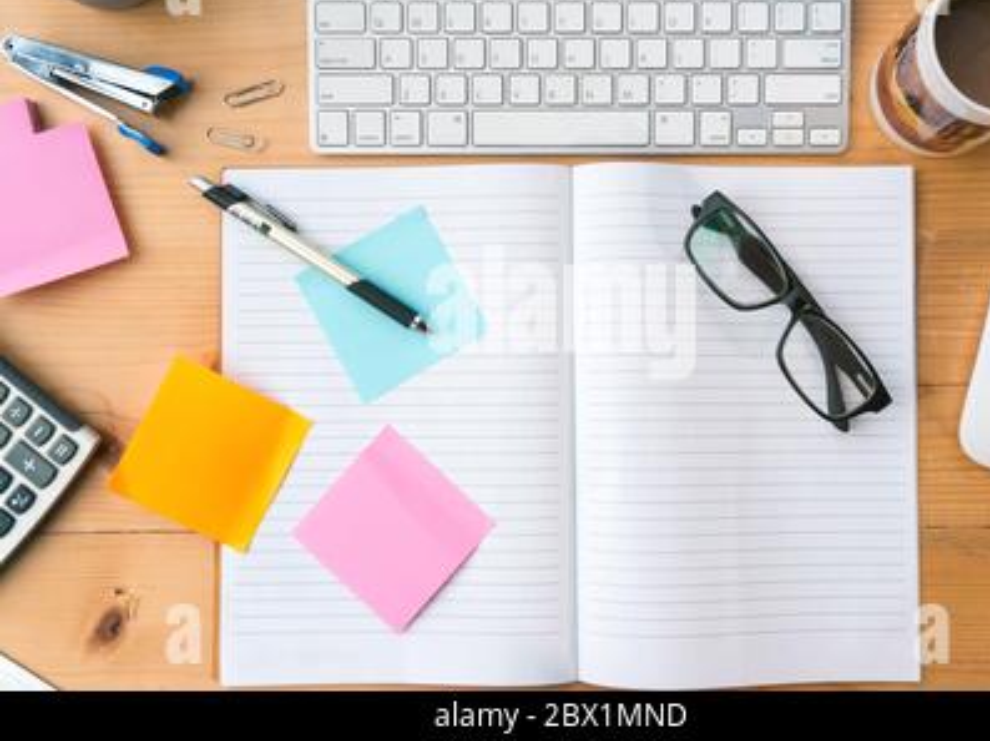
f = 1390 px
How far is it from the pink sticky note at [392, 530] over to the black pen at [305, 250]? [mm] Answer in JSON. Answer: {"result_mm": 152}
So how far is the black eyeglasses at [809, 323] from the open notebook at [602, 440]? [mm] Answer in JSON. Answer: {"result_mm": 122}
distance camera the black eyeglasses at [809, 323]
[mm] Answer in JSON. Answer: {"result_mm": 717}
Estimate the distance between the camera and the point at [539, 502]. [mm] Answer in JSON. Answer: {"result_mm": 720}
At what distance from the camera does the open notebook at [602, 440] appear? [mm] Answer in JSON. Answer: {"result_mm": 715}
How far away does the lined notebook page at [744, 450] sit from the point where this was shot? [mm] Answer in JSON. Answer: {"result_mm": 720}
